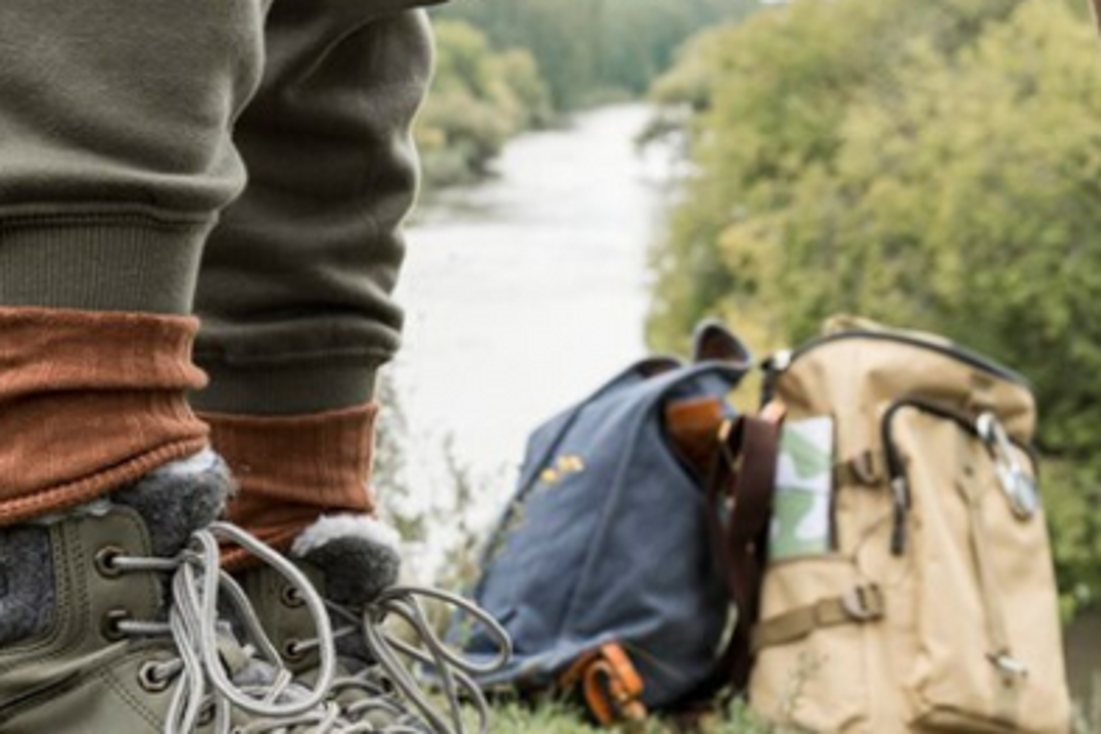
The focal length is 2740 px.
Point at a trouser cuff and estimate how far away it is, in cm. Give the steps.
Location: (287, 385)
Edge pixels: (197, 396), (379, 379)
Apparent span = sqrt((379 - 197)^2 + (396 - 379)^2) = 183 px
Actual span: about 9.8 cm
Distance from the camera = focal length * actual span / apparent span = 2740 * 9.8 / 183 = 146.7 cm
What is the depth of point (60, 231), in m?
1.183
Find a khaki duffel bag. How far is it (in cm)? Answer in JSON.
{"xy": [914, 572], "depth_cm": 239.6}
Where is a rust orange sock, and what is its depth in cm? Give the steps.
Location: (298, 469)
Edge pixels: (236, 477), (374, 455)
Apparent span = sqrt((374 - 236)^2 + (477 - 455)^2) = 140 px
Actual span: about 7.4 cm
Distance from the camera = focal length * actual span / apparent span = 2740 * 7.4 / 140 = 144.8 cm
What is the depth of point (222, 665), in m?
1.233
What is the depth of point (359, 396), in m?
1.498
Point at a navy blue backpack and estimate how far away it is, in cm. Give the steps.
Location: (620, 542)
Edge pixels: (581, 696), (698, 329)
Apparent span = sqrt((698 - 581)^2 + (696 - 329)^2) = 385 px
Actual span: about 34.0 cm
Distance from the camera = focal length * actual span / apparent span = 2740 * 34.0 / 385 = 242.0 cm
